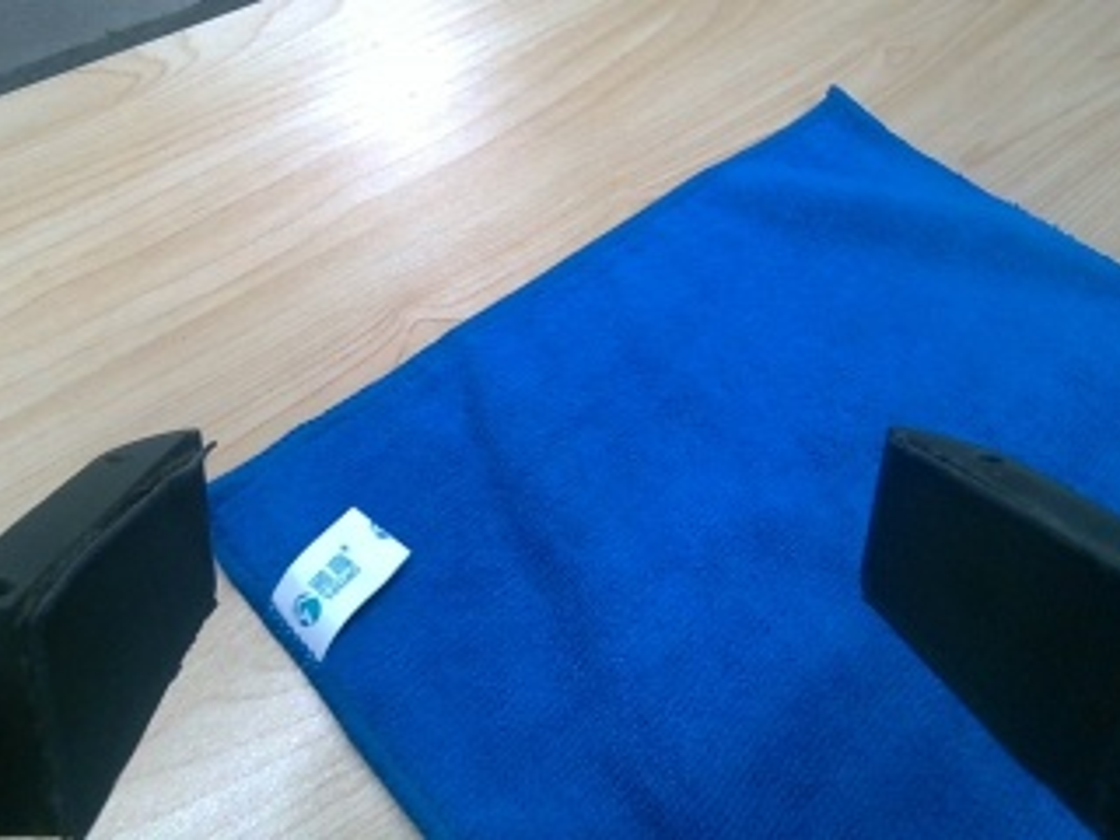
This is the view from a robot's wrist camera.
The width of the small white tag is 19 millimeters.
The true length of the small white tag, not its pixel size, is 32 millimeters.
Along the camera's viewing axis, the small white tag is 189 millimeters out.
